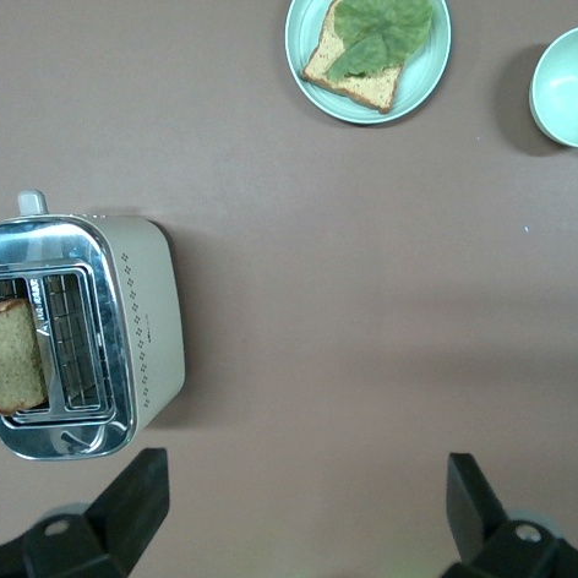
(1) Advance the TCP 0.2 m along its approach direction: would it remain short of the toaster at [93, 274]? Yes or no?
Solution: yes
(2) I need to center on the toaster. Shift left or right?
Solution: left
